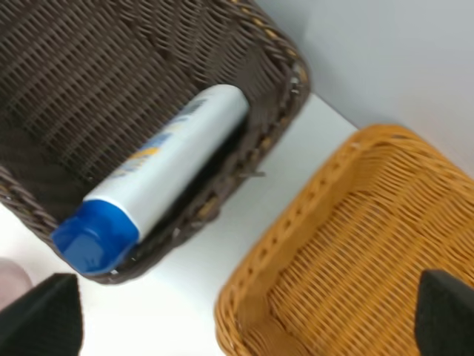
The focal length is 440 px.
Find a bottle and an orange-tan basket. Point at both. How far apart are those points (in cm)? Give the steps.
Bottle: at (115, 215), depth ≈ 22.8 cm
Orange-tan basket: at (326, 285), depth ≈ 34.8 cm
Offset across the image ≈ 14.6 cm
Depth offset = 34.8 - 22.8 = 12.0 cm
Straight-line distance = √(offset across the image² + depth offset²) = √(14.6² + 12.0²) = 18.9 cm
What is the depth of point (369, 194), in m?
0.362
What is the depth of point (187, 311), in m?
0.353
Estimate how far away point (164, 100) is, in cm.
36.6
